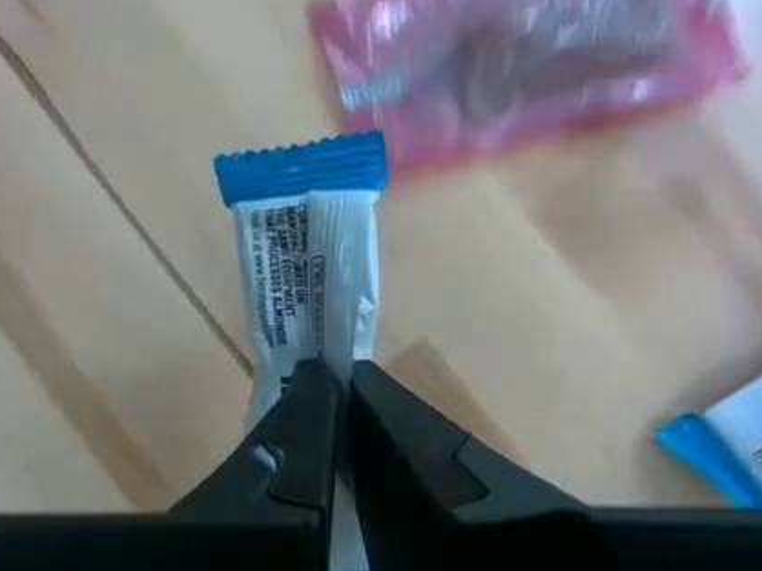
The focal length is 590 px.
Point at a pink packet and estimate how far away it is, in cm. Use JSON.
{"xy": [489, 57], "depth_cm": 16.7}
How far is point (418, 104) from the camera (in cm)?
16.4
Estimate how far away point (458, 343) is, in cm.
16.0
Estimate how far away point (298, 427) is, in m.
0.076
